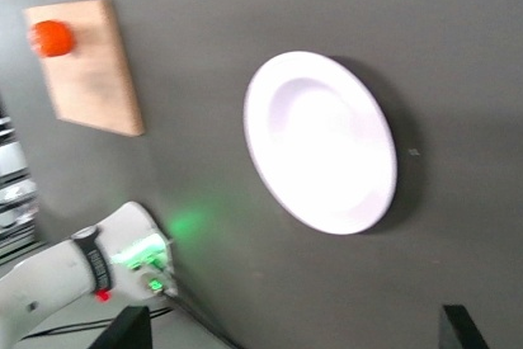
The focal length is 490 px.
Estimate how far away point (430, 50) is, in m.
0.458
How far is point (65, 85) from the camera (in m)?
1.007
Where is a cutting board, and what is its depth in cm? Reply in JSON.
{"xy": [90, 86], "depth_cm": 93.5}
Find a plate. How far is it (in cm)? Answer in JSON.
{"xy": [316, 127], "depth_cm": 57.8}
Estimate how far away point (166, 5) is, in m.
0.705
